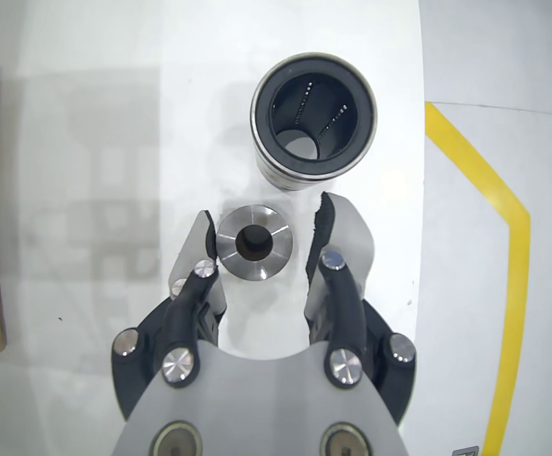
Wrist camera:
Query: Find the depth of the spot at pixel (467, 26).
Result: ~28.0 inches
Query: Which of these is closer to the viewer: the spot at pixel (437, 290) or the spot at pixel (375, 89)?
Result: the spot at pixel (375, 89)
Query: How far are the spot at pixel (467, 26) and the spot at pixel (324, 62) from each other?
Result: ~46.2 inches
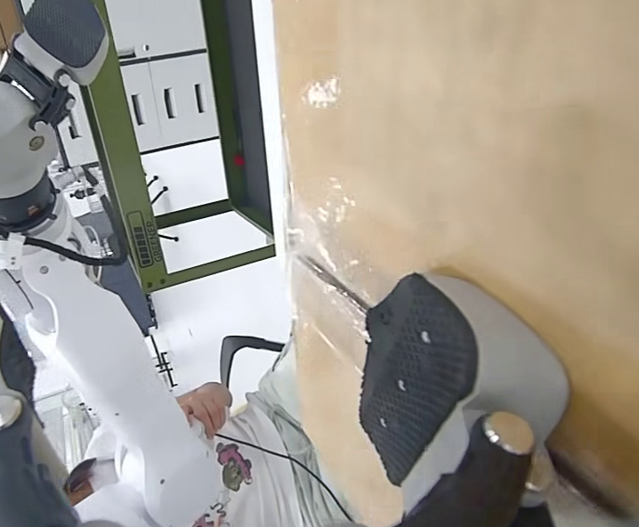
Query: Find the depth of the spot at pixel (210, 411).
Result: ~31.4 inches
Query: Which of these is closer to the viewer: the spot at pixel (130, 182) or the spot at pixel (181, 443)?
Result: the spot at pixel (181, 443)
Query: How far are the spot at pixel (46, 60) and the spot at pixel (541, 183) from each other?
Result: ~11.0 inches
